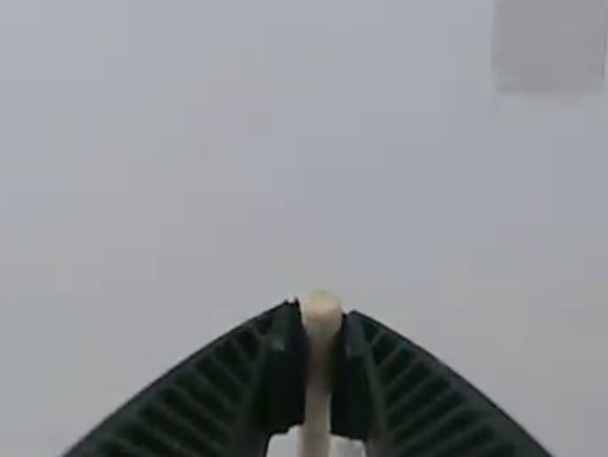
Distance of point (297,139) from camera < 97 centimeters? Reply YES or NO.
YES
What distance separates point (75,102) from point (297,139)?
12.6 centimeters
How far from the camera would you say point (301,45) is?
42.4 centimeters
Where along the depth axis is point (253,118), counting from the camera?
43.2 centimeters
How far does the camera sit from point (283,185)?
43.1 centimeters
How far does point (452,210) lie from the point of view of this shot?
41.9 centimeters
